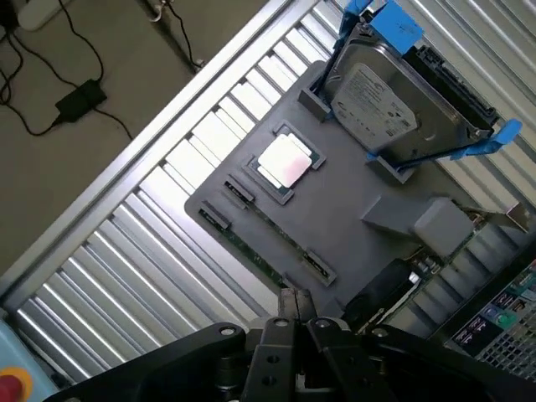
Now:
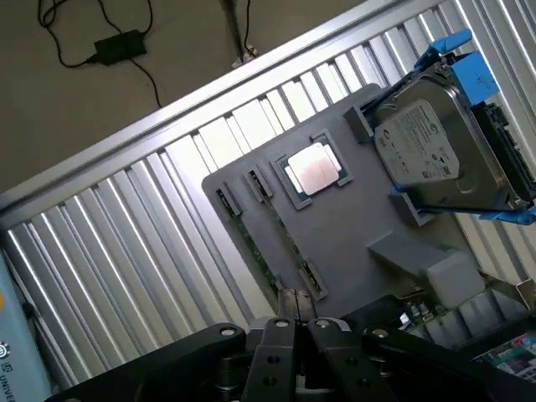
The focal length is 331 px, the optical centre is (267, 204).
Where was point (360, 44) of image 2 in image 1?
[293, 27]
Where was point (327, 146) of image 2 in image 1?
[291, 135]
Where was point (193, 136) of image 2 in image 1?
[162, 166]
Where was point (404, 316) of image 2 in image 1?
[413, 275]
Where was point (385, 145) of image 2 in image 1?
[345, 116]
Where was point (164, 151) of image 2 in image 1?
[140, 189]
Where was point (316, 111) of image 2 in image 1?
[272, 105]
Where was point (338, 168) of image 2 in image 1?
[309, 153]
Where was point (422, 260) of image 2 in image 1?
[410, 218]
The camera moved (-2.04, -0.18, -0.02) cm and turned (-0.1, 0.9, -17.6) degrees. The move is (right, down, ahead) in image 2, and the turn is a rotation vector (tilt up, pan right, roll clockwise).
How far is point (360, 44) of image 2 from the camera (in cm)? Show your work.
Match in image 1: (293, 27)
Lens distortion: small
Without the rotation = (293, 27) rotated by (0.1, -0.9, 17.6) degrees = (340, 42)
Shift in x = 340 - 360 = -20 px
Pixels from centre = 340 - 267 = 73 px
Depth = (focal length * move right - pixels from centre * move ahead) / shift = (331 * (-2.04) - 73 * (-0.02)) / (-20) = (-675.24 - (-1.46)) / (-20) = -673.78 / (-20) = 33.7 cm
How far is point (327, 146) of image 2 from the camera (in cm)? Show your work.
Match in image 1: (291, 135)
Lens distortion: small
Without the rotation = (291, 135) rotated by (0.1, -0.9, 17.6) degrees = (306, 144)
Shift in x = 306 - 327 = -21 px
Pixels from centre = 306 - 267 = 39 px
Depth = (focal length * move right - pixels from centre * move ahead) / shift = (331 * (-2.04) - 39 * (-0.02)) / (-21) = (-675.24 - (-0.78)) / (-21) = -674.46 / (-21) = 32.1 cm
